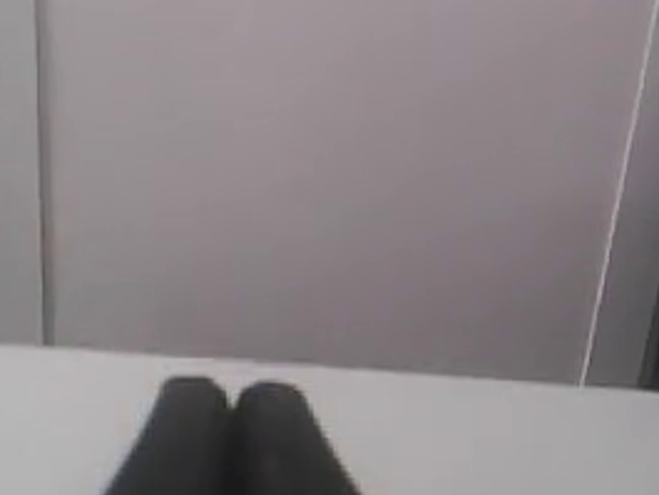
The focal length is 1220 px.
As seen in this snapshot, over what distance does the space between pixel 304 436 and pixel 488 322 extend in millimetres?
988

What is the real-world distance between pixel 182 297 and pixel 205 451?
98.2 centimetres

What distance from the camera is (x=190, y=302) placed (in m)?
1.08

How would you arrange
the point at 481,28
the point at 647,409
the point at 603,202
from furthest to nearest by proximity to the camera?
the point at 603,202, the point at 481,28, the point at 647,409

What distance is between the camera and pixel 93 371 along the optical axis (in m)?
0.71

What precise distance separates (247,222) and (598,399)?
1.266ft

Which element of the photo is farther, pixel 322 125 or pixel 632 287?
pixel 632 287

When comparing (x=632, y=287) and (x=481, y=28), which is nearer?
(x=481, y=28)

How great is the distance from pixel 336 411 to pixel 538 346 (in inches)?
16.88

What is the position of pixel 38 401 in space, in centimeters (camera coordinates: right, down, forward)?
(-16.2, 8.6, 68.3)

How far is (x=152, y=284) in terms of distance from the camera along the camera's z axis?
106.7 cm

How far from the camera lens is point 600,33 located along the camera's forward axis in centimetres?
95.2

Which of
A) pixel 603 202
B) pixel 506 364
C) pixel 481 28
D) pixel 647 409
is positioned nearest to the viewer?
pixel 647 409

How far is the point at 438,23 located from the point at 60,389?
428mm

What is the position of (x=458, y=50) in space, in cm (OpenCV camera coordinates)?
(10.1, -15.3, 95.6)

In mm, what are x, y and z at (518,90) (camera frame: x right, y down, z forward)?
(148, -124, 974)

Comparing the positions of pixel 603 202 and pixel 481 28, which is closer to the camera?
pixel 481 28

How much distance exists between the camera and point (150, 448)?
99 millimetres

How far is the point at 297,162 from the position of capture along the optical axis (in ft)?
3.30

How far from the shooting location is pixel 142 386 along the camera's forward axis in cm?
70.4

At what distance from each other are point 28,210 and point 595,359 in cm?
50.5

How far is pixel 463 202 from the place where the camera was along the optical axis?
1023 millimetres

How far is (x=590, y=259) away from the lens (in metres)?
1.05
